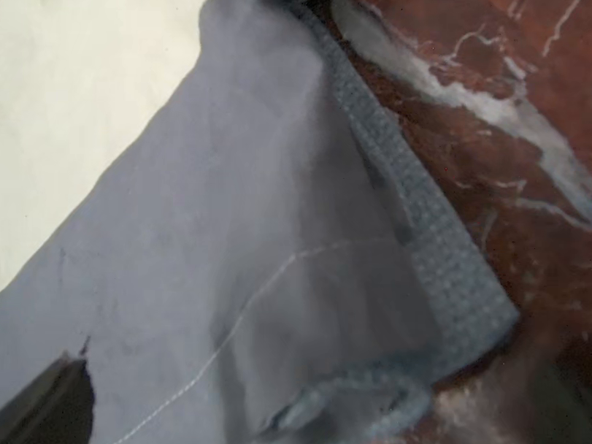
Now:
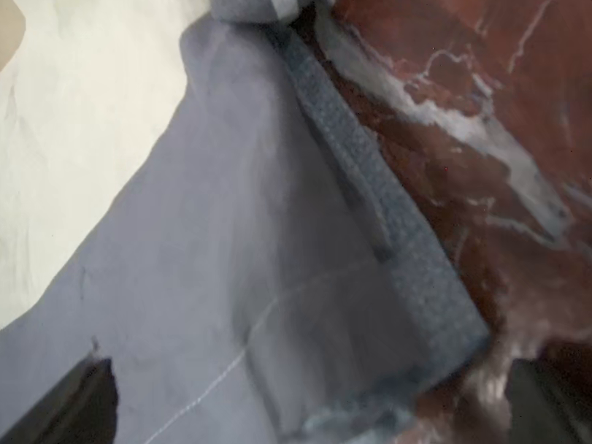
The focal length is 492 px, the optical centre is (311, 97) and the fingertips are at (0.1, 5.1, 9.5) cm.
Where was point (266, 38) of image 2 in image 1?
[290, 12]
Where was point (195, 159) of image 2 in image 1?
[202, 133]
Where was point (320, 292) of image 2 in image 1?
[340, 256]
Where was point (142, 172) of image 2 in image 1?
[136, 148]
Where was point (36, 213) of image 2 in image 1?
[6, 192]
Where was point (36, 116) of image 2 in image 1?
[9, 89]
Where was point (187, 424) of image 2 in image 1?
[179, 409]
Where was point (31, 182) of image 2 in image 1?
[0, 160]
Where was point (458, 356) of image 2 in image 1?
[486, 340]
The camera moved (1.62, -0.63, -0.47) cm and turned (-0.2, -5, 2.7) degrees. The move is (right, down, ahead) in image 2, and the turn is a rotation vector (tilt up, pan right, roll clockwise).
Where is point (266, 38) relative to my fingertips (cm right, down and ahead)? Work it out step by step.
In image 1: (290, 12)
Lens distortion: small
Without the rotation = (290, 12) rotated by (0.2, 5, -2.7) degrees = (329, 10)
Shift in x = 329 - 266 = 63 px
Pixels from centre = 329 - 311 = 18 px
Depth = (focal length × move right - pixels from centre × move ahead) / shift = (492 × 1.62 - 18 × (-0.47)) / 63 = (797.04 - (-8.46)) / 63 = 805.5 / 63 = 12.8 cm
Right of the camera = (x - centre x) × depth / focal length = (266 - 311) × 12.8 / 492 = -1.2 cm
Down from the camera = (y - centre y) × depth / focal length = (38 - 97) × 12.8 / 492 = -1.5 cm
From the fingertips = (right, down, depth) - fingertips = (-1.2, -1.5, 12.8) - (0.1, 5.1, 9.5) = (-1.3, -6.6, 3.3) cm
Would the fingertips close on that exact spot? no
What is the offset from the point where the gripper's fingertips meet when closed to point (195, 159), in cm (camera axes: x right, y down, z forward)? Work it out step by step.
In image 1: (202, 133)
Lens distortion: small
Without the rotation = (202, 133) rotated by (0.2, 5, -2.7) degrees = (248, 135)
Shift in x = 248 - 195 = 53 px
Pixels from centre = 248 - 311 = -63 px
Depth = (focal length × move right - pixels from centre × move ahead) / shift = (492 × 1.62 - (-63) × (-0.47)) / 53 = (797.04 - 29.61) / 53 = 767.43 / 53 = 14.5 cm
Right of the camera = (x - centre x) × depth / focal length = (195 - 311) × 14.5 / 492 = -3.4 cm
Down from the camera = (y - centre y) × depth / focal length = (159 - 97) × 14.5 / 492 = 1.8 cm
From the fingertips = (right, down, depth) - fingertips = (-3.4, 1.8, 14.5) - (0.1, 5.1, 9.5) = (-3.5, -3.3, 5.0) cm
Would the fingertips close on that exact spot? no
